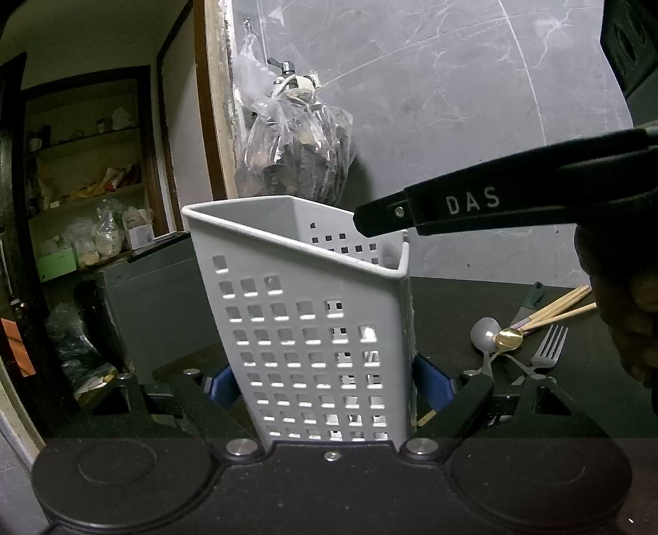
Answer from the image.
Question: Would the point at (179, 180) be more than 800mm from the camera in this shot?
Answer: Yes

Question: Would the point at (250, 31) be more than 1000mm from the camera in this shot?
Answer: No

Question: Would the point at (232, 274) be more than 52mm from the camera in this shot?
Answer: Yes

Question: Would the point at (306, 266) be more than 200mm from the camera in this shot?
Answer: No

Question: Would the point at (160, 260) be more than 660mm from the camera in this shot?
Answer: Yes

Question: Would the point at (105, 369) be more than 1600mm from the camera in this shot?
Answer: No

